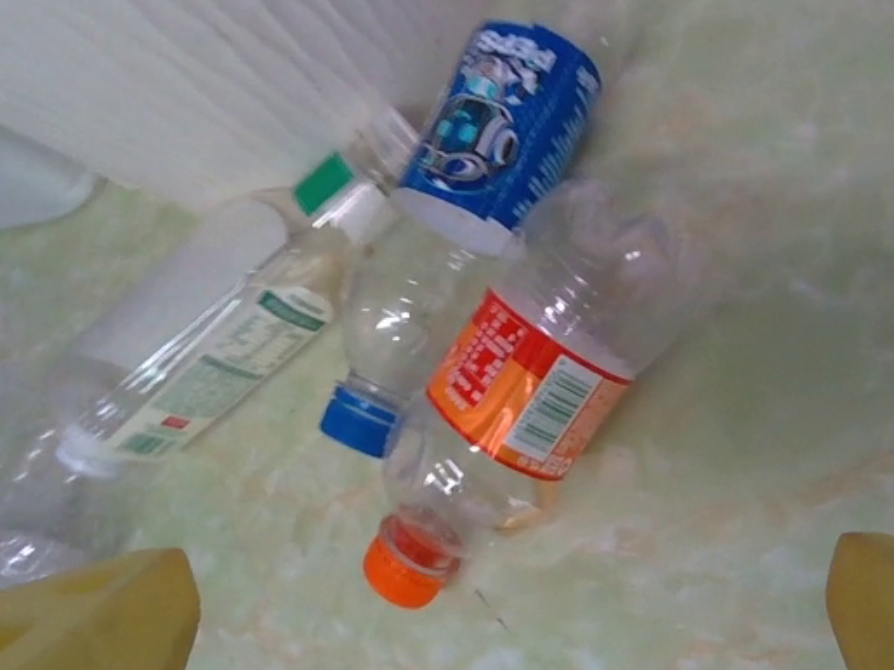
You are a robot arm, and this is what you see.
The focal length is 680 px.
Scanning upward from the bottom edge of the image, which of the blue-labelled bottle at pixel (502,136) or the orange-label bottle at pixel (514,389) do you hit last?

the blue-labelled bottle

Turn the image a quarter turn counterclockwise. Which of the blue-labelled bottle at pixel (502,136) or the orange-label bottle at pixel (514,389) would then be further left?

the blue-labelled bottle

